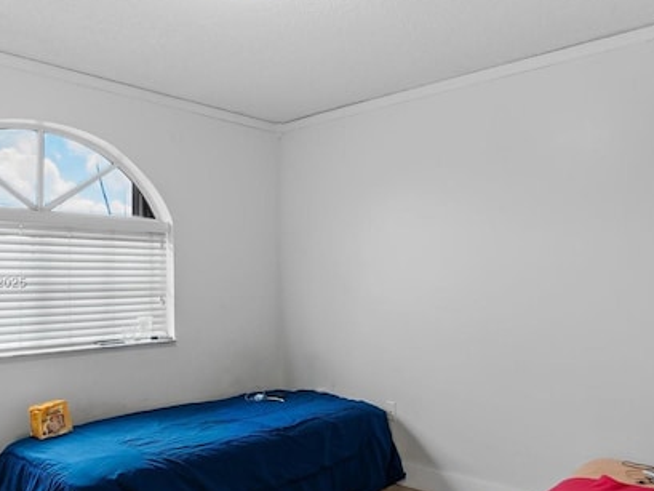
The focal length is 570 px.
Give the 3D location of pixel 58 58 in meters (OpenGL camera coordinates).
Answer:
(-1.44, 1.00, -3.16)

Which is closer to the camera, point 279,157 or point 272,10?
point 272,10

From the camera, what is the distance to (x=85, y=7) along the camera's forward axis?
8.49 ft

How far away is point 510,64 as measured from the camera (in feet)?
10.6

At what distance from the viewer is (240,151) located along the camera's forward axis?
4.26m

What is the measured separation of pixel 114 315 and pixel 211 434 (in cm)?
110

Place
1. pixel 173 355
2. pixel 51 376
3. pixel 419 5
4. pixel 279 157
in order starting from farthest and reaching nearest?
pixel 279 157 > pixel 173 355 > pixel 51 376 > pixel 419 5

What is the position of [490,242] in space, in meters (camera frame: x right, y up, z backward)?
(0.94, 0.01, -3.29)

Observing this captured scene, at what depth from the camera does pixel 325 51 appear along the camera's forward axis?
3096mm

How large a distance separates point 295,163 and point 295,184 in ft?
0.52

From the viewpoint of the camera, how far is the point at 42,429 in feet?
9.57

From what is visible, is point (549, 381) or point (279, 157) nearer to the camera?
point (549, 381)

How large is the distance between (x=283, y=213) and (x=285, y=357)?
1.11 metres

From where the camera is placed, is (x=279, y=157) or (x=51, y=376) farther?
(x=279, y=157)

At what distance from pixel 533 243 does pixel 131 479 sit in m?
2.32

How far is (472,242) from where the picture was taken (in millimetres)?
3367

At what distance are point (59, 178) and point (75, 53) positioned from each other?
2.39 feet

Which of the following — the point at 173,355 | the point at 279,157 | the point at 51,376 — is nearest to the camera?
the point at 51,376

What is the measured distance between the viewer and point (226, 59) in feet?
10.5

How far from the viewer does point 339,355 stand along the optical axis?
158 inches

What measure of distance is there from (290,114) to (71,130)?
4.97 ft

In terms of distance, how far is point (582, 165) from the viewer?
2966 millimetres

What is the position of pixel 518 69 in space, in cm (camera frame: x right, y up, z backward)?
(105, 96, -321)
